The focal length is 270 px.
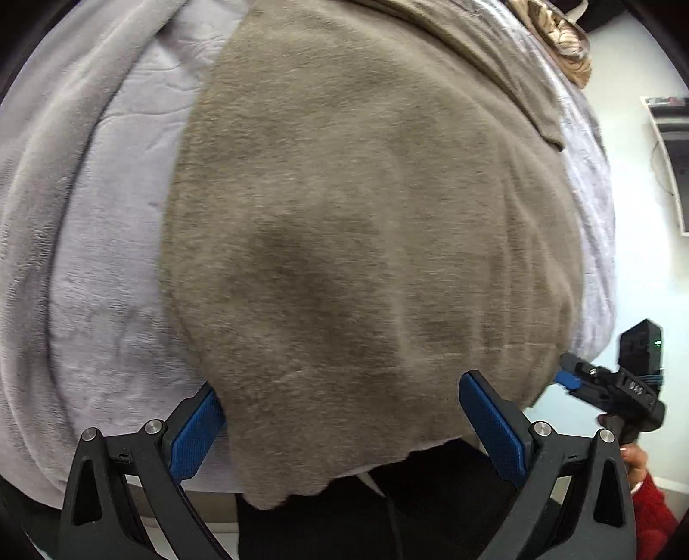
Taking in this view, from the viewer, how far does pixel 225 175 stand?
0.099 metres

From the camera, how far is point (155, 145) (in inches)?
3.35

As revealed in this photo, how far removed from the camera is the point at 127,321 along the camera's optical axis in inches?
3.28

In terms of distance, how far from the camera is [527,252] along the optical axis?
18.3 cm

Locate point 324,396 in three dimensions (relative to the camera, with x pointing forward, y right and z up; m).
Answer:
(0.117, -0.009, -0.048)

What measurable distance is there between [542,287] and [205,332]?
0.838 ft

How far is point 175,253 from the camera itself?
0.092 meters

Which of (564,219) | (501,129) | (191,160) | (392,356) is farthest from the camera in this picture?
(564,219)

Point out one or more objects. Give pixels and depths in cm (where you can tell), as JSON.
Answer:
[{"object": "pale lilac blanket", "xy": [99, 259]}, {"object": "patterned brown cushion", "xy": [564, 43]}, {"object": "brown knit sweater", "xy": [366, 224], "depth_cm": 12.1}]

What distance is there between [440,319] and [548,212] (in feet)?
0.660

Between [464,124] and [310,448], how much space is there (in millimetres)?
236

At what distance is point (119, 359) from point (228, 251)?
7.0 cm

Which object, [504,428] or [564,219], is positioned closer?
[504,428]

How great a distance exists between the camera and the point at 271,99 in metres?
0.110

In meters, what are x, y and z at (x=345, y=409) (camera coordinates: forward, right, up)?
(0.122, 0.001, -0.057)

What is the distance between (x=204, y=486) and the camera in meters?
0.105

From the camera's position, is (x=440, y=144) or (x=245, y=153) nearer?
(x=245, y=153)

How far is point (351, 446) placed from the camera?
0.406ft
